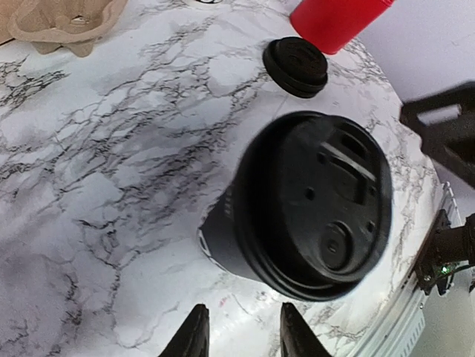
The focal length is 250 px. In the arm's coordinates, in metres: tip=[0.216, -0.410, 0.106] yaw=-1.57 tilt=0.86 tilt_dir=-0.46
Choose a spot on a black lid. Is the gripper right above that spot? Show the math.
Black lid: at (297, 66)
Spot straight below the gripper: (187, 290)
Offset right in the picture ≈ 0.107 m
Offset up in the picture ≈ 0.232 m
Picture right, in the arm's axes = (cos(yaw), sin(yaw)) = (cos(-1.57), sin(-1.57)) = (0.001, -1.000)
Picture up, in the arm's axes = (-sin(yaw), cos(yaw)) = (1.000, 0.001)
Move = offset right × picture right + offset up × picture up = 0.107 × (0.001, -1.000) + 0.232 × (1.000, 0.001) = (0.232, -0.107) m
Target = tip + move = (0.216, -0.410) + (0.232, -0.107) = (0.448, -0.517) m
Distance to move = √(0.232² + (-0.107)²) = 0.255 m
Lined up (within 0.02 m)? 0.255 ≥ 0.02, so no
